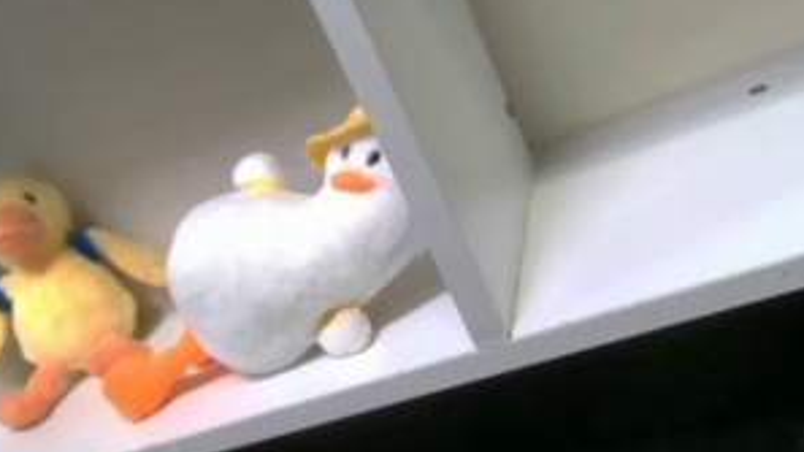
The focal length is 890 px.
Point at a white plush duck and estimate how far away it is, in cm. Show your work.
Pixel: (288, 255)
Opposite edges: (213, 201), (286, 367)
Size in pixels = √((286 − 213)² + (367 − 201)²) = 181 px
Actual size ≈ 7.4 cm
Depth = focal length × actual size ÷ size in pixels = 890 × 7.4 ÷ 181 = 36.4 cm
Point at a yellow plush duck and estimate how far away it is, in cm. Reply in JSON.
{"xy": [58, 296], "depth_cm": 45.7}
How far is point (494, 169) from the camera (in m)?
0.365
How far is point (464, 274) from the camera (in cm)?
30.4
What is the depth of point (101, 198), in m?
0.494
